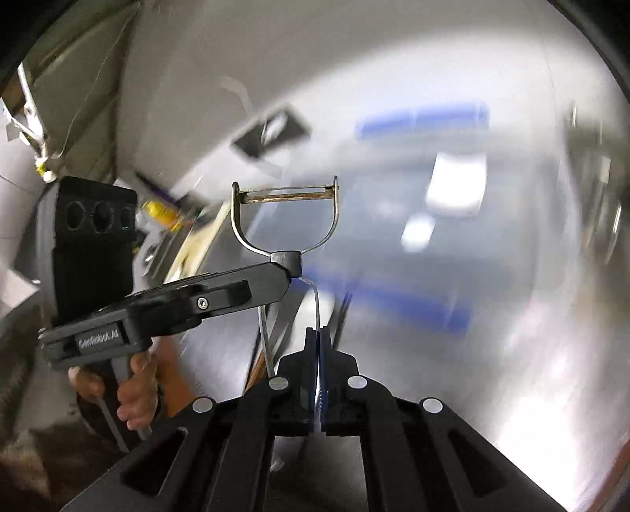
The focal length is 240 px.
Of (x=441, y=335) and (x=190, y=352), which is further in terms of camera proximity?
(x=190, y=352)

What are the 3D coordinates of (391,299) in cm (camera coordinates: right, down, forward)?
(10.2, 3.6, 31.7)

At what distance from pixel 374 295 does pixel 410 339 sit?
86 millimetres

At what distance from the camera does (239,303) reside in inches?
4.23

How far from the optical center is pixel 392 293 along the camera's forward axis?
319 millimetres

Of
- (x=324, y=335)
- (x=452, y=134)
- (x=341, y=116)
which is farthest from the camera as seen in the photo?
(x=341, y=116)

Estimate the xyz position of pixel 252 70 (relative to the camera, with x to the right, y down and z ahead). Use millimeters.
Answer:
(-141, -449, 383)

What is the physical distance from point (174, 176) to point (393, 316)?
42.58 inches

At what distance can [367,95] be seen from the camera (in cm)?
35.5

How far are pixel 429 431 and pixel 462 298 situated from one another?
0.249 metres

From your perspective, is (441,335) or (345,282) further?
(345,282)

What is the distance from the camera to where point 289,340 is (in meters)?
0.395

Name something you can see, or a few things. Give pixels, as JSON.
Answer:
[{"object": "thin white strip", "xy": [316, 299]}]

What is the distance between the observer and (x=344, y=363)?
0.304ft

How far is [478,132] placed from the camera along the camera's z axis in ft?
0.971

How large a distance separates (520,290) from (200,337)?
0.696 meters

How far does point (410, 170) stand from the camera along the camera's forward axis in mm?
387

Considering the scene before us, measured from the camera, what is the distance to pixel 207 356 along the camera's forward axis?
1.739 ft
